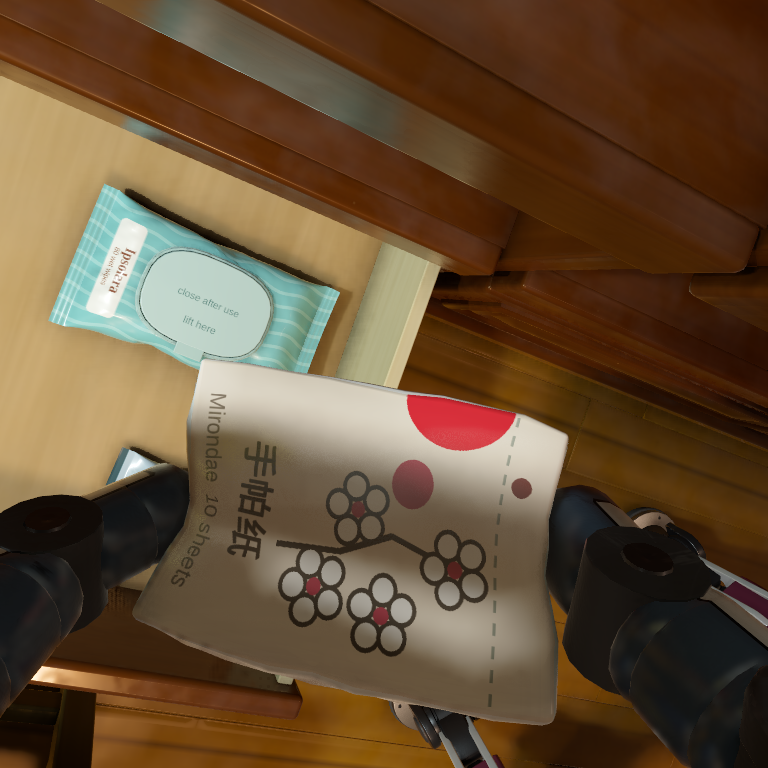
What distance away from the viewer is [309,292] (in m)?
0.590

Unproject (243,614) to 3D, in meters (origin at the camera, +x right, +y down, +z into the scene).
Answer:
(-0.023, 0.038, 0.116)

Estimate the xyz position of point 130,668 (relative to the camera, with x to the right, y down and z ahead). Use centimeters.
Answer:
(-17.5, 19.6, 48.2)

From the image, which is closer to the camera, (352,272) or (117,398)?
(117,398)

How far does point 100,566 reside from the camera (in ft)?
0.362

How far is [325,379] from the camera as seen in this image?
0.131 meters

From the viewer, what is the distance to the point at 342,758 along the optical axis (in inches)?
30.95

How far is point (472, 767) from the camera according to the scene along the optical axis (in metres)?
0.680

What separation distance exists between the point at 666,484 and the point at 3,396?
0.753 meters

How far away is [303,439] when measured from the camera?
0.413 ft

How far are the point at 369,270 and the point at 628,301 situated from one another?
0.235 metres

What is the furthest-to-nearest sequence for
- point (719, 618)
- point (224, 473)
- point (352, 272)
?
1. point (352, 272)
2. point (224, 473)
3. point (719, 618)

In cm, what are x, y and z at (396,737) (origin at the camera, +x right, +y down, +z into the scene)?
(1.4, 40.9, 80.7)

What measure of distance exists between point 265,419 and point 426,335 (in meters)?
0.628

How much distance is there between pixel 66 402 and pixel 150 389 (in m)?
0.066

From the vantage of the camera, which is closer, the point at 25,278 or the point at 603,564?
the point at 603,564

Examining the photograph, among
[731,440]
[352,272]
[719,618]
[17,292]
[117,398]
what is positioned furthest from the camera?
[731,440]

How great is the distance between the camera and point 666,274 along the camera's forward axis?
519 millimetres

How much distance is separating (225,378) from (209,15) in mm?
141

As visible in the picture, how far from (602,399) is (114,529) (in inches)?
31.04

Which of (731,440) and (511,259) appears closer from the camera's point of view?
(511,259)

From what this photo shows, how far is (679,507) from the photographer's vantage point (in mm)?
905

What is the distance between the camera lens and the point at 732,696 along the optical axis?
0.088 metres
